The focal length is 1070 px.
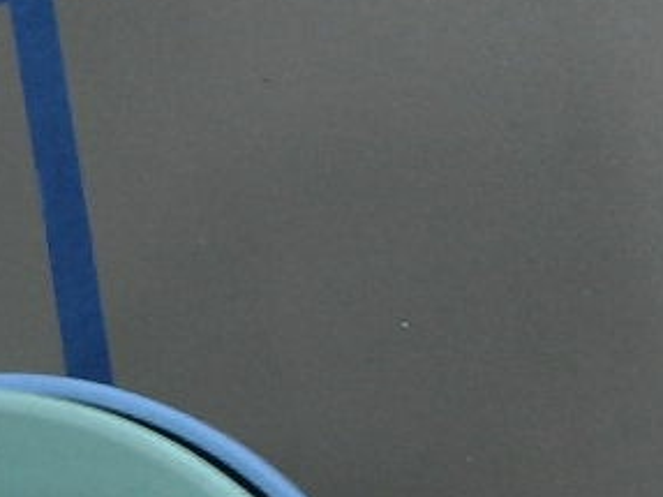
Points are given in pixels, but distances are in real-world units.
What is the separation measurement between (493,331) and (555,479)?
3.3 centimetres

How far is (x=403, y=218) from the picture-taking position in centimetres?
22.4

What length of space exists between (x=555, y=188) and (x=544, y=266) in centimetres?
1.6

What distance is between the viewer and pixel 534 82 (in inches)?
8.81

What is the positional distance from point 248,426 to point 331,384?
0.064 ft

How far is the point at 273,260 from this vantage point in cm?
22.6

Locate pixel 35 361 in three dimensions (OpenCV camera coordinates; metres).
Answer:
(-0.064, 0.024, 0.229)

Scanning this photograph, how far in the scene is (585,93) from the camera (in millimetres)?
223

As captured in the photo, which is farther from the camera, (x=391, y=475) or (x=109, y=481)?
(x=391, y=475)

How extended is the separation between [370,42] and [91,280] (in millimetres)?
79

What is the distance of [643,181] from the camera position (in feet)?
0.722

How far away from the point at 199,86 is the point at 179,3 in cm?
1.9

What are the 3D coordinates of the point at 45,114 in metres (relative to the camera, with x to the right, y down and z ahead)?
(-0.062, -0.029, 0.233)

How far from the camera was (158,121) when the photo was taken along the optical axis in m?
0.230

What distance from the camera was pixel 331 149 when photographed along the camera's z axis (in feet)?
0.743

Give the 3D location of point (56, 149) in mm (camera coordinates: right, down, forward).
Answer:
(-60, -22, 232)

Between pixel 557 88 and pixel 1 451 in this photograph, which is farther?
pixel 557 88

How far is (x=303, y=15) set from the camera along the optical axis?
229 mm

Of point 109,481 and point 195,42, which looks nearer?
point 109,481

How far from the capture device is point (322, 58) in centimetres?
22.8
